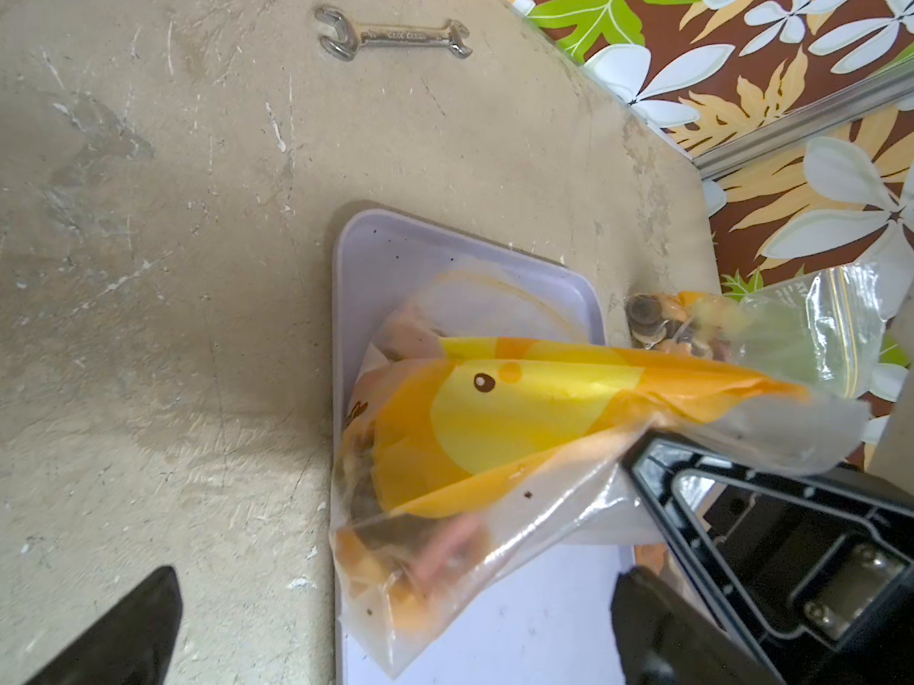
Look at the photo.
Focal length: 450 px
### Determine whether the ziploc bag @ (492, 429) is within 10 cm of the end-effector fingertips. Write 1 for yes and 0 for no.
1

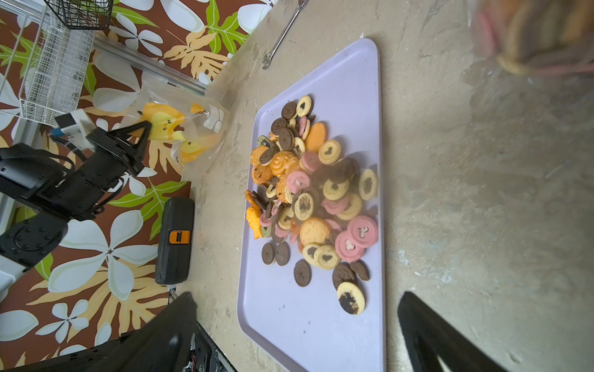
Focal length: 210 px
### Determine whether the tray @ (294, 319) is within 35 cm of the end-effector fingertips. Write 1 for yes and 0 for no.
1

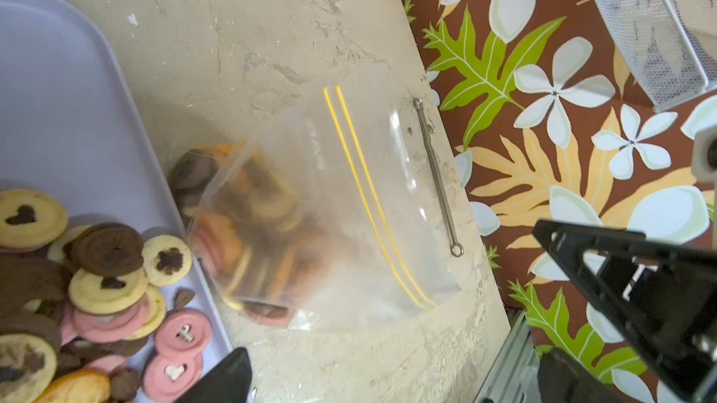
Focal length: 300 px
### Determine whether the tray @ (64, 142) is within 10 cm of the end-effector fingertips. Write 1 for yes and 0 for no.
0

